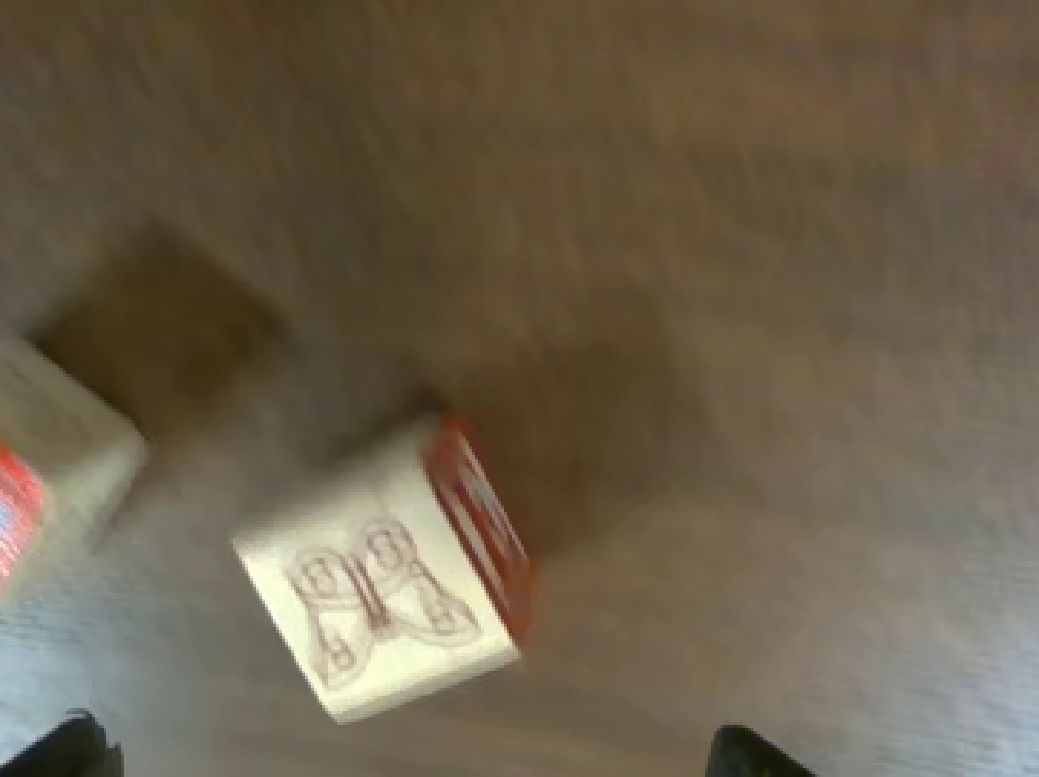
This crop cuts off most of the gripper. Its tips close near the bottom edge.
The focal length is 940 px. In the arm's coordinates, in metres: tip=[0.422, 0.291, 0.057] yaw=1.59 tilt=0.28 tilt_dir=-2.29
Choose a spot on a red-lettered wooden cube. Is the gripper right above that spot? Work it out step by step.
Red-lettered wooden cube: pixel (389, 571)
Spot straight below the gripper: (455, 625)
Offset right in the image: about -0.009 m
Offset up in the image: about 0.007 m
Image right, in the arm's axes = (cos(yaw), sin(yaw)) = (cos(1.59), sin(1.59)) = (-0.019, 1.000)
Image up, in the arm's axes = (-sin(yaw), cos(yaw)) = (-1.000, -0.019)
Move = offset right * image right + offset up * image up = -0.009 * (-0.019, 1.000) + 0.007 * (-1.000, -0.019) = (-0.007, -0.009) m
Goal = tip + move = (0.422, 0.291) + (-0.007, -0.009) = (0.415, 0.282) m
Distance to move = sqrt((-0.007)^2 + (-0.009)^2) = 0.011 m
Lined up (within 0.02 m)? 0.011 < 0.02, so yes
